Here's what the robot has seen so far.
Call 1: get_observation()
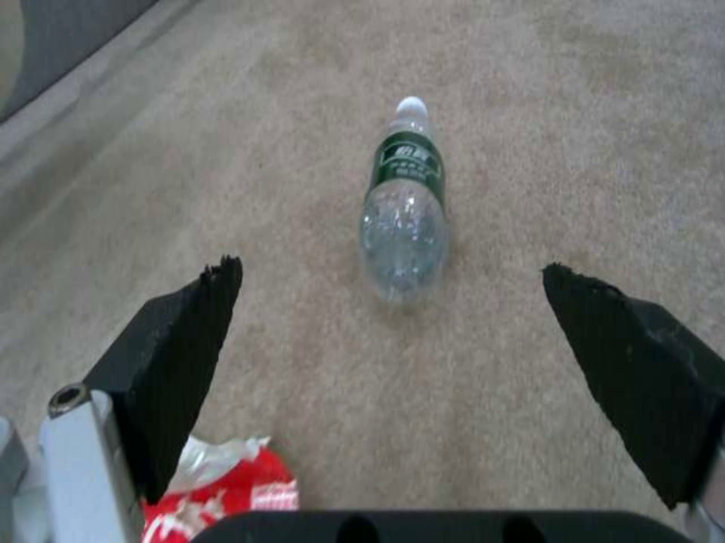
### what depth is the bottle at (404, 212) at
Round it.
The camera sees the bottle at (404, 212) at a depth of 0.21 m.

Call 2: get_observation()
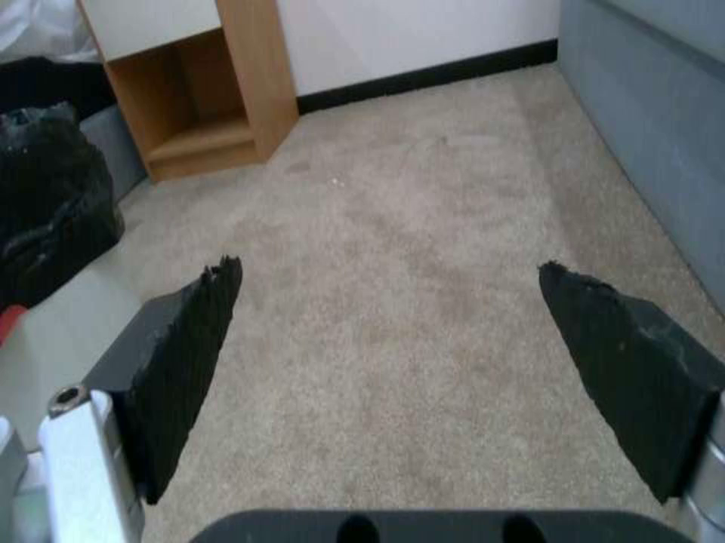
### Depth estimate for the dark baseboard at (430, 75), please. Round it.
Relative to the camera, the dark baseboard at (430, 75) sits at a depth of 1.17 m.

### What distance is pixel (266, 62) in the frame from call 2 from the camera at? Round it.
The camera depth at pixel (266, 62) in the frame from call 2 is 1.08 m.

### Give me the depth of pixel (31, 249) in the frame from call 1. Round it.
Relative to the camera, pixel (31, 249) in the frame from call 1 sits at a depth of 0.42 m.

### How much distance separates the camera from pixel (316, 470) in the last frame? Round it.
Pixel (316, 470) in the last frame is at a depth of 0.37 m.

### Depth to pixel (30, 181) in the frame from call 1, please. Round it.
From where the picture was taken, pixel (30, 181) in the frame from call 1 is about 0.52 m away.

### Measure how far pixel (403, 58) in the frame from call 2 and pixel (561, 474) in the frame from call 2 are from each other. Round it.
The direct distance between pixel (403, 58) in the frame from call 2 and pixel (561, 474) in the frame from call 2 works out to 1.06 m.

